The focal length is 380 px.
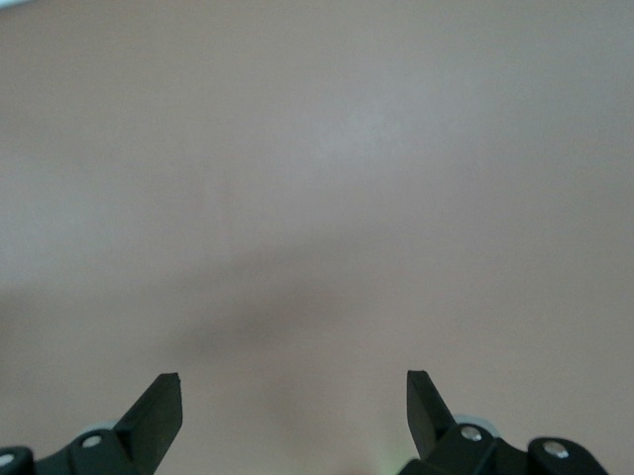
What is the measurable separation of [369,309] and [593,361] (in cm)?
40.2

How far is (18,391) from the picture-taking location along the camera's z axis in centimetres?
68.7

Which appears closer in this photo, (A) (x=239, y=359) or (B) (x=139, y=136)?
(B) (x=139, y=136)

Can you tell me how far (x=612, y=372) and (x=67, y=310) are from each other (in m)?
0.954

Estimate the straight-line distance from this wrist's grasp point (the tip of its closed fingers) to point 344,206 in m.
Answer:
0.481

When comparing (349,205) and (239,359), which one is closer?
(349,205)

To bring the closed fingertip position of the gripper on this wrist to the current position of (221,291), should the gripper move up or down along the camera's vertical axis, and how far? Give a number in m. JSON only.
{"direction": "down", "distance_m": 0.030}

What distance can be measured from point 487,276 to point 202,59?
57.8 cm

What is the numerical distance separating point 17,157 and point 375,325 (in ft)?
2.150

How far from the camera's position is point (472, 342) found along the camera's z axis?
25.88 inches

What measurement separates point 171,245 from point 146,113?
0.712ft

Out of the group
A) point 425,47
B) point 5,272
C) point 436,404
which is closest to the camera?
point 436,404

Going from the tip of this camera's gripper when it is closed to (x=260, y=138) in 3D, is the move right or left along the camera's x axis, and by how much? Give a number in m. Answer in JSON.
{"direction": "left", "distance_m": 0.084}

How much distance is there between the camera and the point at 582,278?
0.636 metres

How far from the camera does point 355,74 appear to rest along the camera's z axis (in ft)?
1.945

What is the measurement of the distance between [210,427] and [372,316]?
1.189 feet

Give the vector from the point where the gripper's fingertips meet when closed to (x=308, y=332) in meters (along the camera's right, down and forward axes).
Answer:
(-0.008, 0.101, 0.498)

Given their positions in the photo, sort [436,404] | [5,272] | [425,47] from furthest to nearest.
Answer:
[5,272] → [425,47] → [436,404]

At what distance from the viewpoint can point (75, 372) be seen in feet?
2.230

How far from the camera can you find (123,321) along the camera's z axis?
0.663 metres

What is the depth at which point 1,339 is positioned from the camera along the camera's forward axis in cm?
67.2

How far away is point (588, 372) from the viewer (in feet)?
2.168

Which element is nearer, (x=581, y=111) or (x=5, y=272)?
(x=581, y=111)

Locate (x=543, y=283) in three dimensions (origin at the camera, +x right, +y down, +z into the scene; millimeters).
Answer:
(376, 75, 639)

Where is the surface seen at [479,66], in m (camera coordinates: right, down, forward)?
(0.247, -0.266, 0.586)

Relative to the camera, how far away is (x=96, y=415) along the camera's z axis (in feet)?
2.273

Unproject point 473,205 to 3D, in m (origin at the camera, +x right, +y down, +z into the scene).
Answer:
(0.250, -0.055, 0.622)
